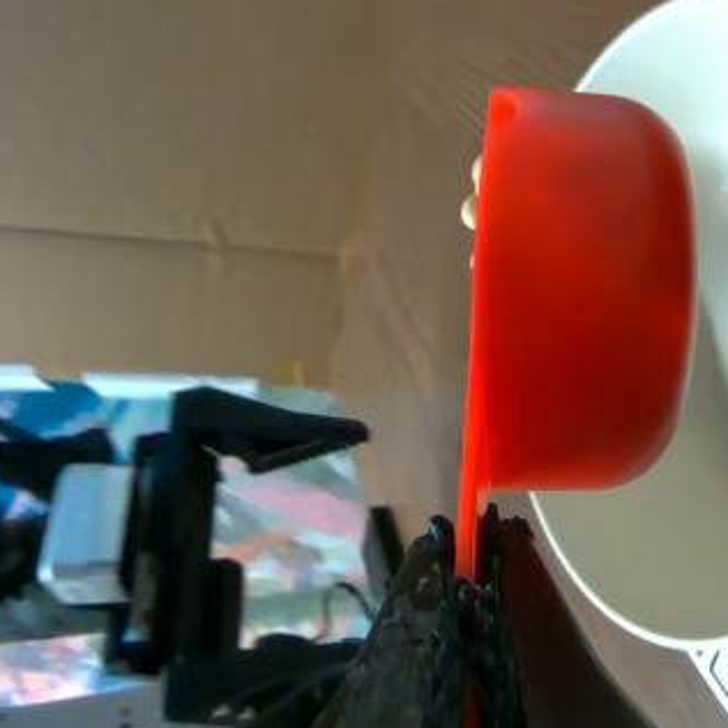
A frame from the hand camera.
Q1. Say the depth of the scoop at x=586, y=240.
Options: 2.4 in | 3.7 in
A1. 3.7 in

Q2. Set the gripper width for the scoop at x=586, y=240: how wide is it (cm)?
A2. 2.9 cm

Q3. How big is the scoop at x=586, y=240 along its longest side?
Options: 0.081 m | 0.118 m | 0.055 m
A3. 0.055 m

